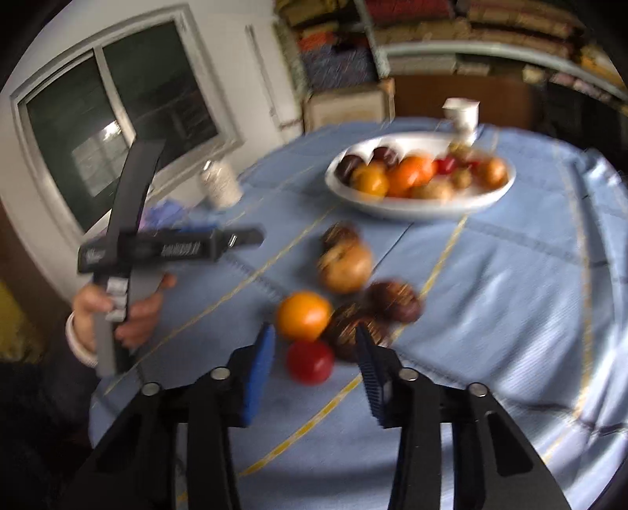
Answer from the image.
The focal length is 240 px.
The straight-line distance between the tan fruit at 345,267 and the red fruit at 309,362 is 0.08 metres.
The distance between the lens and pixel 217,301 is 0.24 metres.
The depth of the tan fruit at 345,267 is 0.18 metres.
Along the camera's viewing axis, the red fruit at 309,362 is 0.14 metres out.
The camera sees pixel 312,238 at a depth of 0.27 metres.
